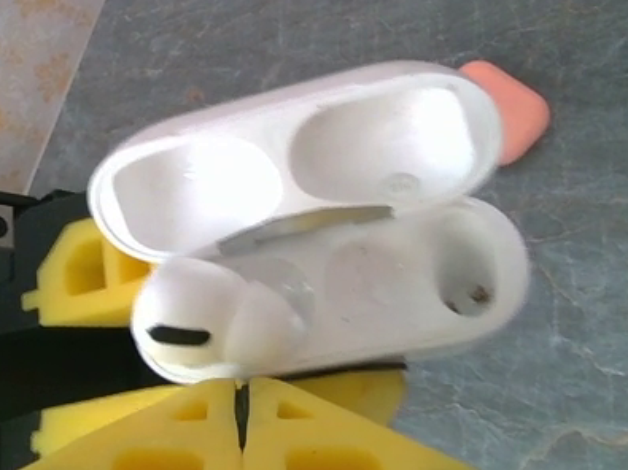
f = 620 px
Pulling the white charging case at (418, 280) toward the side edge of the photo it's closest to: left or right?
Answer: right
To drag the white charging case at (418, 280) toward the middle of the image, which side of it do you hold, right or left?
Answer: left
